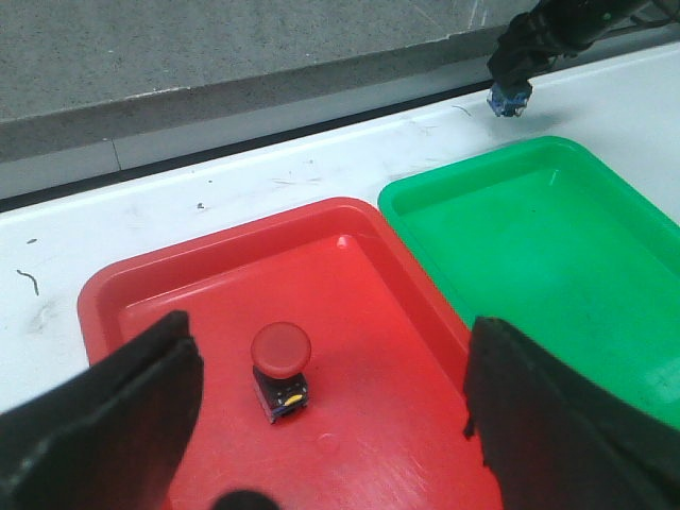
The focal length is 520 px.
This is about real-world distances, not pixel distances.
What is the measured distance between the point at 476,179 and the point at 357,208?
5.75 inches

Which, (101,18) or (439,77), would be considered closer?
(101,18)

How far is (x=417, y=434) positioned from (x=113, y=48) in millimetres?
439

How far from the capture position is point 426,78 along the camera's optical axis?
24.91 inches

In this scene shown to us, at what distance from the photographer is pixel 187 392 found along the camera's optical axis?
0.10m

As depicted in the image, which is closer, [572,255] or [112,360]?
[112,360]

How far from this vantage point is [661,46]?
2.703 ft

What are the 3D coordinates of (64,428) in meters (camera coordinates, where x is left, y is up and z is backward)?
(0.035, -0.025, -0.066)

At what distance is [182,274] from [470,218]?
283mm

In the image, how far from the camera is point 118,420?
7.6 centimetres

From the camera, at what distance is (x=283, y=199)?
0.53 meters

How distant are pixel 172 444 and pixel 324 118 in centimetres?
53.6

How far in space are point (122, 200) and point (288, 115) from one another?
193 millimetres

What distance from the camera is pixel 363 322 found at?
0.43 meters

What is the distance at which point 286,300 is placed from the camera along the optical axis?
441 millimetres

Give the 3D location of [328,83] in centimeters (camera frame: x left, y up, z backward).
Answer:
(1.3, 15.6, -54.8)

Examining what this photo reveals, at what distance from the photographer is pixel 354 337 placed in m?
0.42

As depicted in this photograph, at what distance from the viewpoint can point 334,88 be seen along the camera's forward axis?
0.56m

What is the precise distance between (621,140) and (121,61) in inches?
22.45

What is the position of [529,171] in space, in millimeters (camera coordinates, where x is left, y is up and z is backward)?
(-209, 66, -580)

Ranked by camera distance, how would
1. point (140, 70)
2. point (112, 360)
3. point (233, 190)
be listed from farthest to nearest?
1. point (233, 190)
2. point (140, 70)
3. point (112, 360)

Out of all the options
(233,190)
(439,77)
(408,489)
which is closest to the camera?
(408,489)
